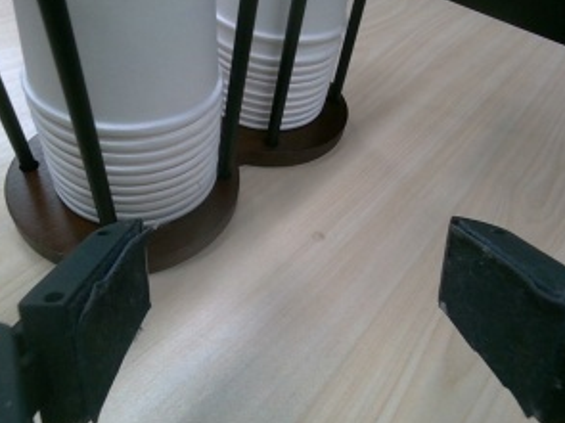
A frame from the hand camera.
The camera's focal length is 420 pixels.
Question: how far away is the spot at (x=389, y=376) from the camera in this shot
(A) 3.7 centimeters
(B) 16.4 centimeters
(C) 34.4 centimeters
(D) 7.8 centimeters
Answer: (B) 16.4 centimeters

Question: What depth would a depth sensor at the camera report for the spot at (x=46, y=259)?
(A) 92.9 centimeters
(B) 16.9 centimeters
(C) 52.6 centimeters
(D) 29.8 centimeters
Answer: (B) 16.9 centimeters

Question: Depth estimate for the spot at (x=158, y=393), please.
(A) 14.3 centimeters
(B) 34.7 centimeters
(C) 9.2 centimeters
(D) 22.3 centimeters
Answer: (A) 14.3 centimeters

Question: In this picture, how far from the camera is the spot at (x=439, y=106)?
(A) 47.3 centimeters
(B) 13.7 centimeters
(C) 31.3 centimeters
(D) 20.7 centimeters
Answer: (C) 31.3 centimeters

